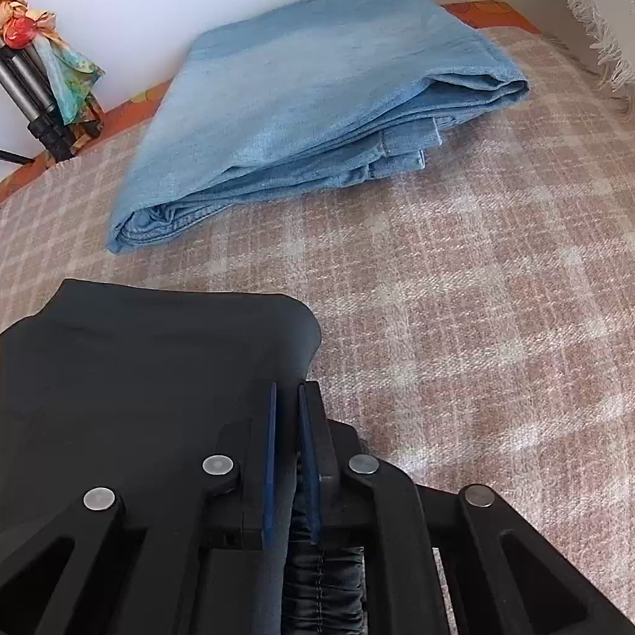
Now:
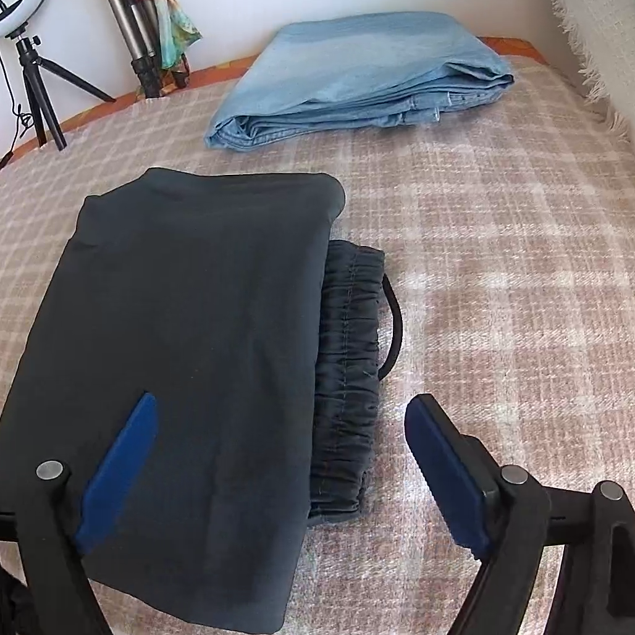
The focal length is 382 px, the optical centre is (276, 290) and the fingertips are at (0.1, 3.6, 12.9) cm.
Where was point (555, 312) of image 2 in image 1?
[597, 467]
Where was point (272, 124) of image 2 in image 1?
[189, 204]
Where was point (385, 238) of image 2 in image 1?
[366, 389]
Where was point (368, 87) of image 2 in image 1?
[311, 132]
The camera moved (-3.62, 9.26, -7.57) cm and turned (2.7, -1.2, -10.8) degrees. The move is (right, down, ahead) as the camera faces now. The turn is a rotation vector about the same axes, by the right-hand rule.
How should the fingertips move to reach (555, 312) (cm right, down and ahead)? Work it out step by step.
In image 1: (597, 467)
Lens distortion: too large to triangulate
Depth ≈ 17.6 cm
Right of the camera ≈ 16.0 cm
Down from the camera ≈ 1.3 cm
From the fingertips = (right, down, depth) − fingertips = (16.0, 1.3, 17.6) − (0.1, 3.6, 12.9) = (15.9, -2.3, 4.7) cm
Would the fingertips close on that exact spot? no
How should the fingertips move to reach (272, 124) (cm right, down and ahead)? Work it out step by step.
In image 1: (189, 204)
Lens distortion: too large to triangulate
Depth ≈ 30.9 cm
Right of the camera ≈ -0.3 cm
Down from the camera ≈ -14.4 cm
From the fingertips = (right, down, depth) − fingertips = (-0.3, -14.4, 30.9) − (0.1, 3.6, 12.9) = (-0.4, -18.0, 18.0) cm
Would the fingertips close on that exact spot? no
